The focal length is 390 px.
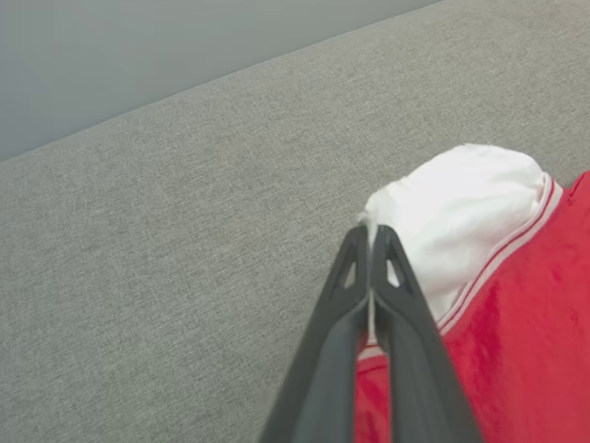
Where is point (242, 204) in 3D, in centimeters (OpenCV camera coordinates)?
(-3.2, -1.1, 24.9)

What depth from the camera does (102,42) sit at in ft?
1.488

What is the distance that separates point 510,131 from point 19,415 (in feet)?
1.099

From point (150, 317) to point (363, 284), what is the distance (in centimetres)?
17.3

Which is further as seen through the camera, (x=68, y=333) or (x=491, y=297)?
(x=68, y=333)

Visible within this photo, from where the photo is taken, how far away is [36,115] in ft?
1.661

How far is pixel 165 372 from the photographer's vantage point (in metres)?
0.210

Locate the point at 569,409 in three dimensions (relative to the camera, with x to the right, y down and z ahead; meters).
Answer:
(0.138, 0.096, 0.175)

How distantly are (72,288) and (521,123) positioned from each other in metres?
0.309

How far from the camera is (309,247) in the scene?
0.753ft

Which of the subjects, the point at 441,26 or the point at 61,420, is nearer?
the point at 61,420

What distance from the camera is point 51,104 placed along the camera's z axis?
50.0 cm

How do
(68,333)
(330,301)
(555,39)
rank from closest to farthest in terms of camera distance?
(330,301) → (68,333) → (555,39)

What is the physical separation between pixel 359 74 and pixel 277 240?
156mm

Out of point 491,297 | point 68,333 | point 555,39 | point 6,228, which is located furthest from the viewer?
point 555,39

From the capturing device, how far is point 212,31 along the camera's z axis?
0.481 m

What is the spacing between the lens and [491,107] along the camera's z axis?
0.866ft

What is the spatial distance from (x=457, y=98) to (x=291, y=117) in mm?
125

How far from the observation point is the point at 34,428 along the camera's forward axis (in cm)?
20.7

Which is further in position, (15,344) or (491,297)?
(15,344)

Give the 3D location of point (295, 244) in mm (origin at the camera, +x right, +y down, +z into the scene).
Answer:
(1, 14, 232)

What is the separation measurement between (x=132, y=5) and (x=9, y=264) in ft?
1.026

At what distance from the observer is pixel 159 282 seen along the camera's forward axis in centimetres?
23.2
